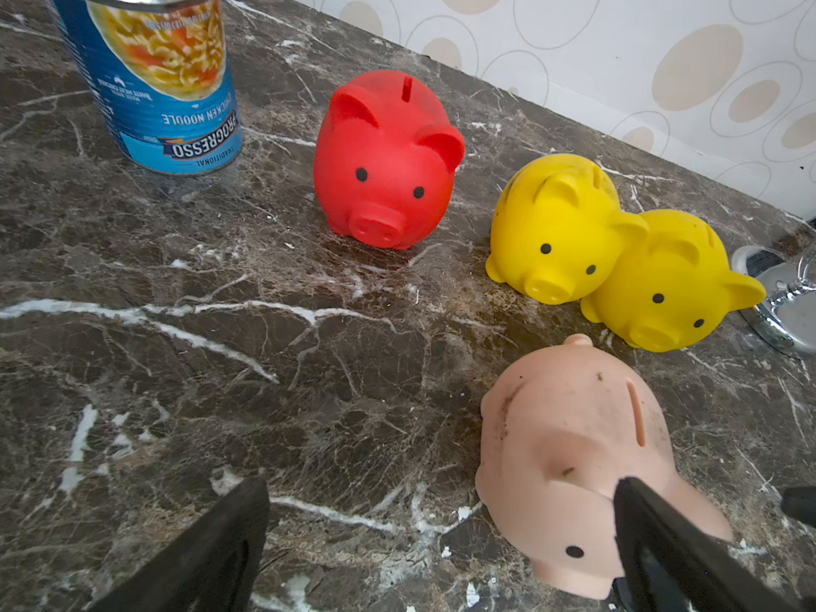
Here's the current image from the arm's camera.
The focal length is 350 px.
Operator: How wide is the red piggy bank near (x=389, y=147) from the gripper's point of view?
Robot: 0.090 metres
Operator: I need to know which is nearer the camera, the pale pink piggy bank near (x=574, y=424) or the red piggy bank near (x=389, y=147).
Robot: the pale pink piggy bank
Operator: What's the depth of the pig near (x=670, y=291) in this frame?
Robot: 0.257 metres
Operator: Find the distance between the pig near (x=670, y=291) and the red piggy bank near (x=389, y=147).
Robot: 0.223 metres
